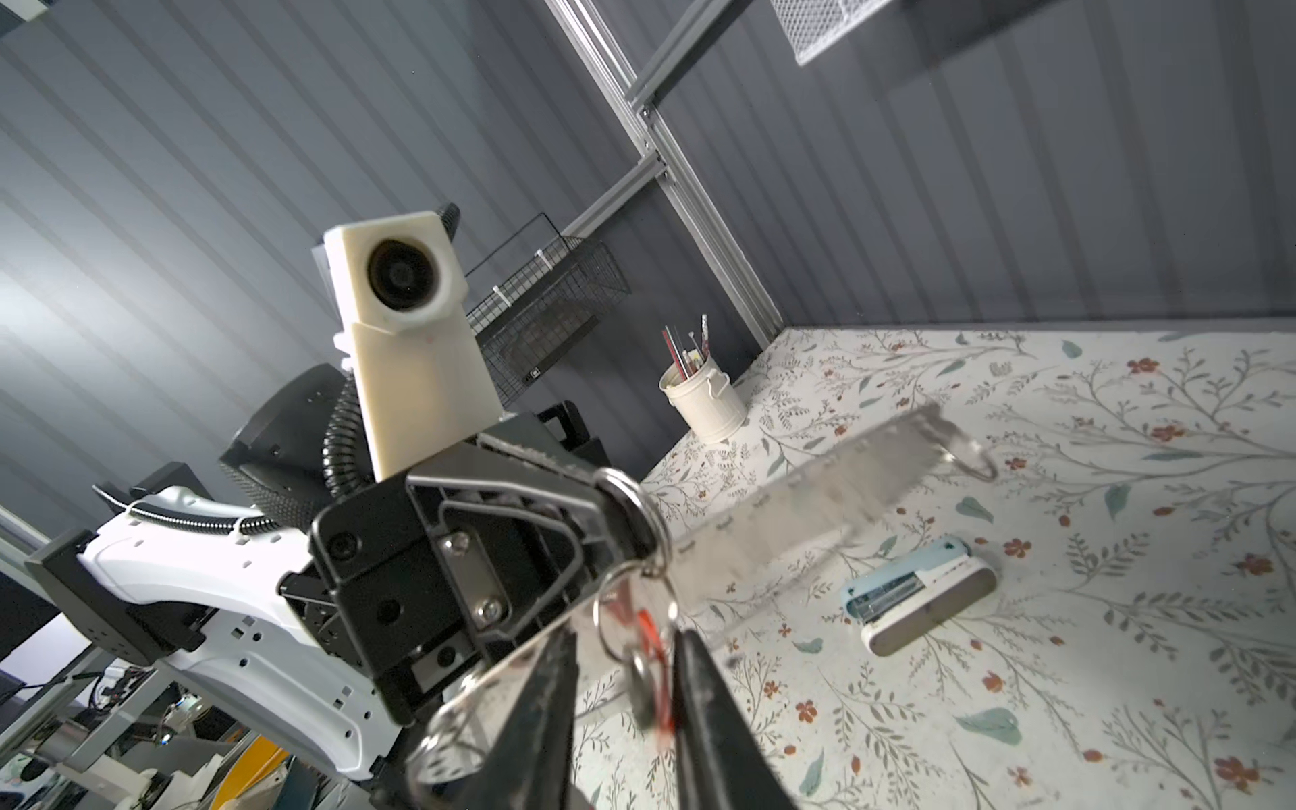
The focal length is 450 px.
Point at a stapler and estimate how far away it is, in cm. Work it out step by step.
Location: (925, 586)
Endpoints: (862, 623), (975, 556)
Span in pixels = √((975 - 862)² + (623 - 556)²) = 131 px
Actual span ≈ 9.4 cm
Distance = focal length · actual span / span in pixels = 450 · 9.4 / 131 = 32.3 cm
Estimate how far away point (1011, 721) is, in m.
0.281
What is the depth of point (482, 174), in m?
0.711
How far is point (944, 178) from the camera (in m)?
0.486
